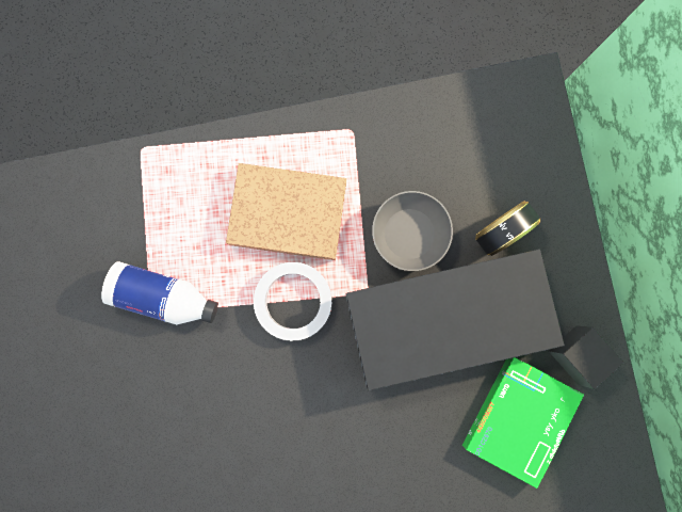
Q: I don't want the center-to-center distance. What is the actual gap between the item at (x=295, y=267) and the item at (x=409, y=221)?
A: About 0.081 m.
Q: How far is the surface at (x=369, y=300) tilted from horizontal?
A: About 0 deg.
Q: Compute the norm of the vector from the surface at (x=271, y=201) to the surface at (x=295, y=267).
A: About 0.096 m.
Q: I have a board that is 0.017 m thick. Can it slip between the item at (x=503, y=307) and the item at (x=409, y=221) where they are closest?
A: No.
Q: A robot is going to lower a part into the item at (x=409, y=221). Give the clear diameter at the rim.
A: About 0.104 m.
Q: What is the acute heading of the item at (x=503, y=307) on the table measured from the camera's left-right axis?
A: About 13 deg.
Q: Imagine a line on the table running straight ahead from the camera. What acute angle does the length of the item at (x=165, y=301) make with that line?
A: About 75 deg.
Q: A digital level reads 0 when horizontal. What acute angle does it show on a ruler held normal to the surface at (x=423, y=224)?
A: About 90 deg.
